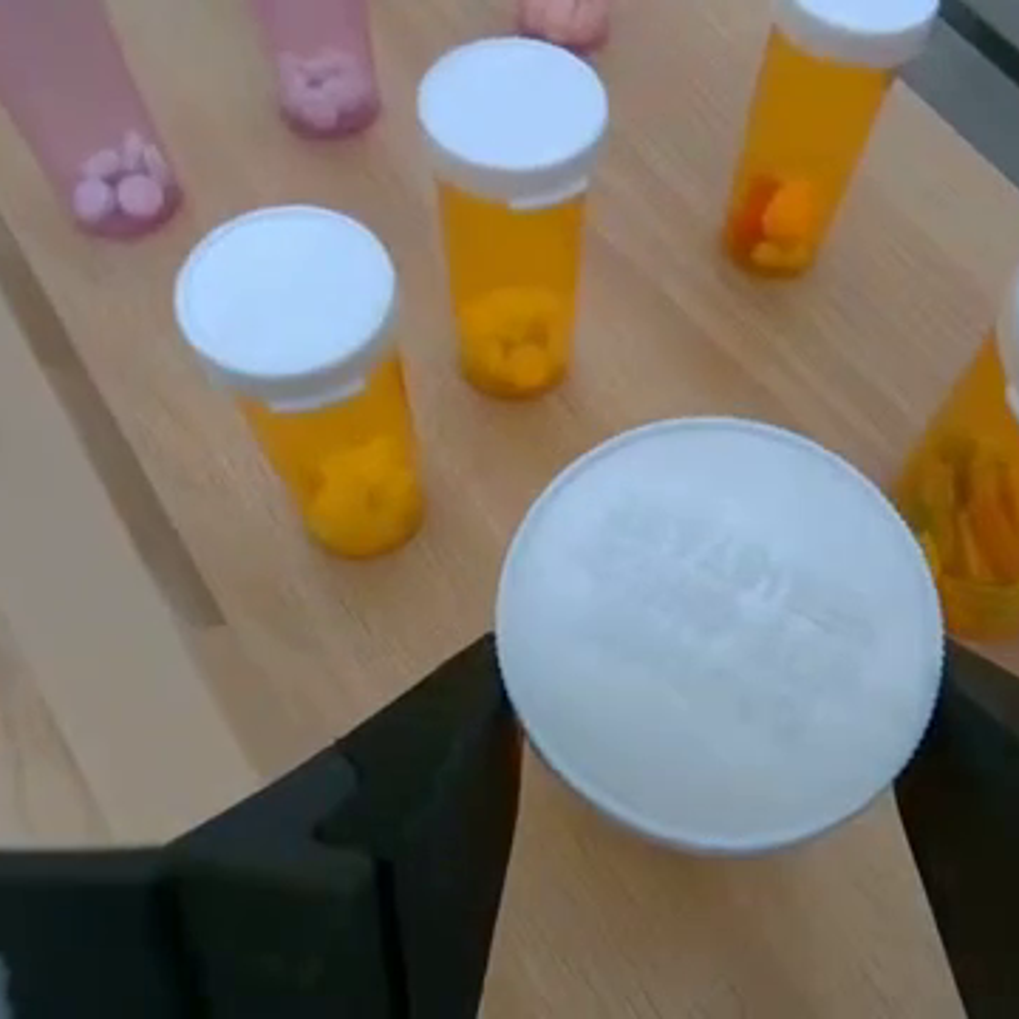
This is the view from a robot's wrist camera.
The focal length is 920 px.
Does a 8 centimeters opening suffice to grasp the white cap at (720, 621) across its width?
Yes.
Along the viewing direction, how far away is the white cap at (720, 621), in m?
Close to 0.093 meters.
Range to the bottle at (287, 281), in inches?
I'd estimate 4.4 inches.
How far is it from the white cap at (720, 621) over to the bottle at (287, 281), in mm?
~67 millimeters
